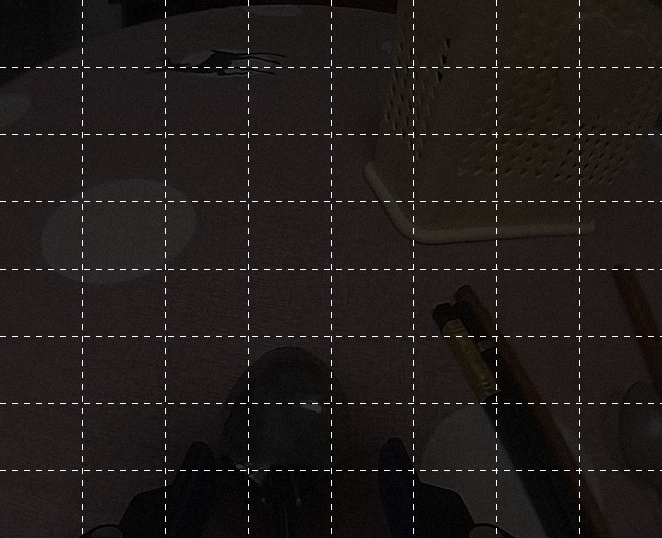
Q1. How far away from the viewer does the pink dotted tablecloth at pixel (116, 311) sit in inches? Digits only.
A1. 6.0

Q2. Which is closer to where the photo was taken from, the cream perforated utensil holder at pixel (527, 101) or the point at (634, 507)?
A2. point at (634, 507)

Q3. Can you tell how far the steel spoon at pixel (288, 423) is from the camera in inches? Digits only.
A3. 4.7

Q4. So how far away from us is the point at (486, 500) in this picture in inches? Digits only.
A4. 4.9

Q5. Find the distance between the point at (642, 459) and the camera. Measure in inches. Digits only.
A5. 5.2

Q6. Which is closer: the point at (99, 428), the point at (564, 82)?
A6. point at (99, 428)

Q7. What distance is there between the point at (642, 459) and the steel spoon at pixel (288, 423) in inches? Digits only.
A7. 5.2

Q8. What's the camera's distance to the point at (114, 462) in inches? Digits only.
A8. 4.5

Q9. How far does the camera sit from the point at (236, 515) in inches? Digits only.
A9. 4.4

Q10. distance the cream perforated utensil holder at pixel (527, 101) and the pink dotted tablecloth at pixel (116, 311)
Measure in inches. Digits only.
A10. 6.9

